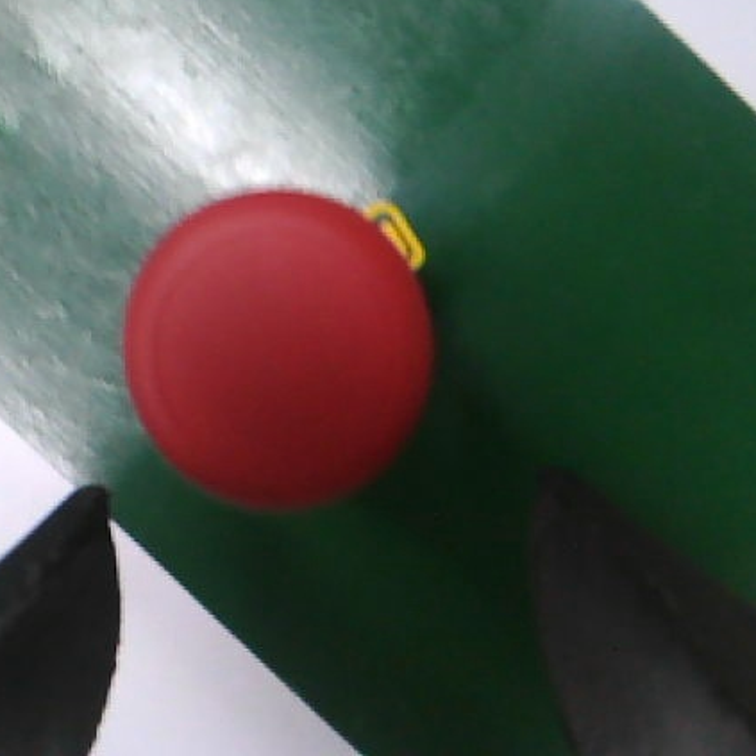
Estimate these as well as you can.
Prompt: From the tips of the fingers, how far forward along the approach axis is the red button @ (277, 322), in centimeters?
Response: 1.6 cm

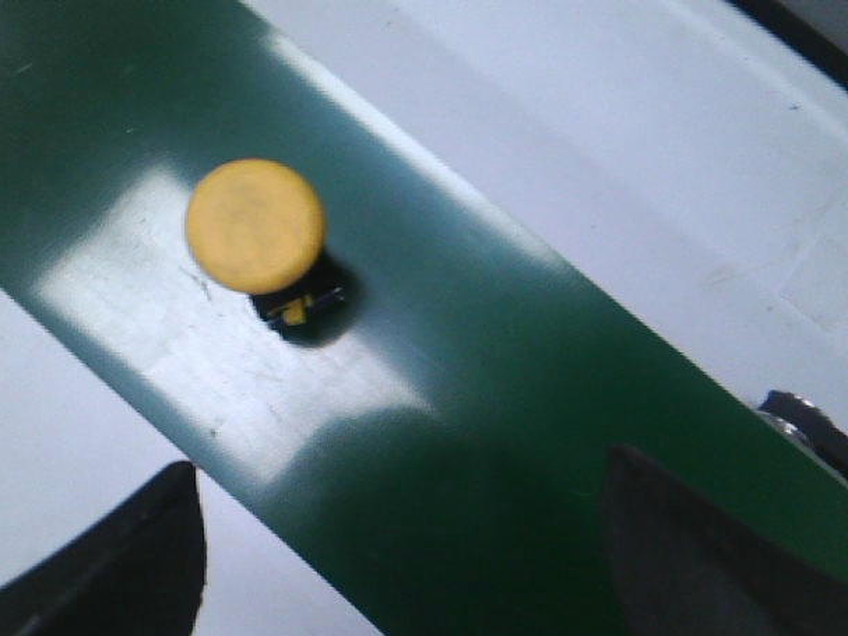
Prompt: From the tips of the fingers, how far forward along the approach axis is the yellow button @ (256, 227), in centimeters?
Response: 8.4 cm

